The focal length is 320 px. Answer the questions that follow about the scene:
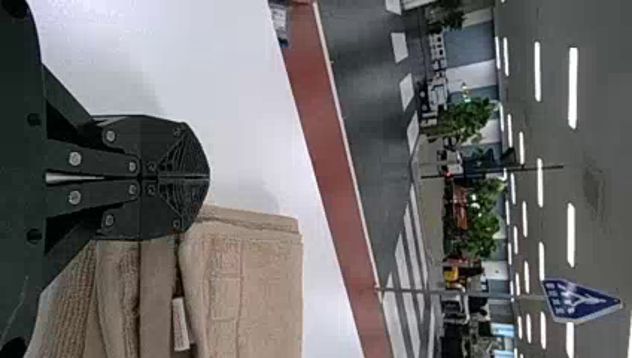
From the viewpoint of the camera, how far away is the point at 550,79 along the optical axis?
6026mm

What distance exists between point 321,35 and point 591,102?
13.509 ft

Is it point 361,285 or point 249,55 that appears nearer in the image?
point 249,55

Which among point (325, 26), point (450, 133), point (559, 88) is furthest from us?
point (450, 133)

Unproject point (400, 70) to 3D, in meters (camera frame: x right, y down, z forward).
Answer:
(1.668, -2.119, 6.392)

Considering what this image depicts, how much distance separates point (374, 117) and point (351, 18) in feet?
3.992

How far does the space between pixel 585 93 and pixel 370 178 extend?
3.560m

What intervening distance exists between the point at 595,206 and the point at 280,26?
5210 mm

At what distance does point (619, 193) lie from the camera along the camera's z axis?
3.898 metres

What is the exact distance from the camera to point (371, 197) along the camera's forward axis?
377.0cm

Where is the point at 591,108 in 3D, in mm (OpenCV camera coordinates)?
(3845, -973, 4470)

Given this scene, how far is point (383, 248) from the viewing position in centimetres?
406.8

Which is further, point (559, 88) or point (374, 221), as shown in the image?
point (559, 88)

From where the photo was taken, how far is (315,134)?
2.600m

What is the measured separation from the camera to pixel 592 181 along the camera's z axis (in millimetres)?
4641

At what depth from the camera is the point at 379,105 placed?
448.7cm

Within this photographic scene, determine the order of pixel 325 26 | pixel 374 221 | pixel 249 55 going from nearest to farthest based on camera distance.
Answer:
pixel 249 55
pixel 325 26
pixel 374 221

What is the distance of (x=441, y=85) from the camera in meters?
8.782

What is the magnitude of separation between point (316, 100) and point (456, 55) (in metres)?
11.527

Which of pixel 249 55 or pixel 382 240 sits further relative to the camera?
pixel 382 240

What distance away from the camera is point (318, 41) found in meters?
2.786

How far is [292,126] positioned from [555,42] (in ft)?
23.377

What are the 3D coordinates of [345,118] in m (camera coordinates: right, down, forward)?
(0.284, -0.581, 3.182)
